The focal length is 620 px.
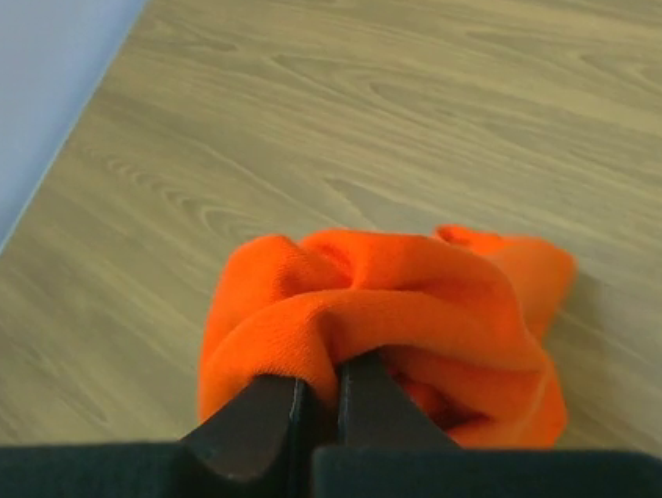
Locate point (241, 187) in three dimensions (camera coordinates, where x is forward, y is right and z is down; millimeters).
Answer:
(579, -83, -58)

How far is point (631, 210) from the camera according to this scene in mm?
408

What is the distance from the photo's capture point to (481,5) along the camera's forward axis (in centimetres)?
51.3

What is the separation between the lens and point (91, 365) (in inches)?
23.80

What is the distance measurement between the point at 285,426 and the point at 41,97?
0.77 metres

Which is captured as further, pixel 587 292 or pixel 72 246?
pixel 72 246

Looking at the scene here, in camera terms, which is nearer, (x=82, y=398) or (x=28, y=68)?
(x=82, y=398)

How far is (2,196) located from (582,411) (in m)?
0.69

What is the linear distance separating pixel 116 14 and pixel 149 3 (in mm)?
62

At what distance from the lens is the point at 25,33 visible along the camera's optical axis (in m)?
0.70

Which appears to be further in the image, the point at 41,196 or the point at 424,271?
the point at 41,196

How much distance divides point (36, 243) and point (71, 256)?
0.209 feet

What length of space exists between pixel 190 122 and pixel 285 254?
54.7 cm

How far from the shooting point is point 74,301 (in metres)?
0.64

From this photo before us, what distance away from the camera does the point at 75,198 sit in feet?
2.26

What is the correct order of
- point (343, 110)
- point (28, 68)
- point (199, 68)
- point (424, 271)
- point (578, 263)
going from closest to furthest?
point (424, 271), point (578, 263), point (343, 110), point (199, 68), point (28, 68)

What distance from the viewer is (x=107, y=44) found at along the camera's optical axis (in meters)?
0.77

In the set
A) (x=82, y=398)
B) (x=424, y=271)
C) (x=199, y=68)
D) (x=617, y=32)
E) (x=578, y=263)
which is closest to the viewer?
(x=424, y=271)

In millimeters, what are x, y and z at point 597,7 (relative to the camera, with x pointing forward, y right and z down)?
(462, 205, -186)

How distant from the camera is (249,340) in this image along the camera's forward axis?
0.360 feet

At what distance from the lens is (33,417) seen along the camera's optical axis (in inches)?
24.50

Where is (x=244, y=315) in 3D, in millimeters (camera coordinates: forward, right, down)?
(123, -17, 13)

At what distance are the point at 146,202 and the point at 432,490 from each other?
63.6 cm
